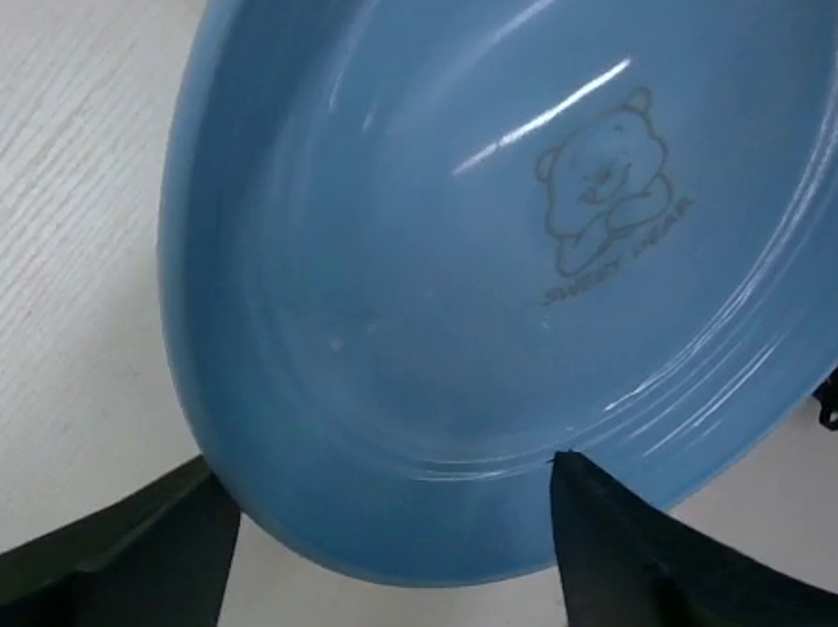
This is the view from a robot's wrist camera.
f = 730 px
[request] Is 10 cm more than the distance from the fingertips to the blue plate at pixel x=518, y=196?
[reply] Yes.
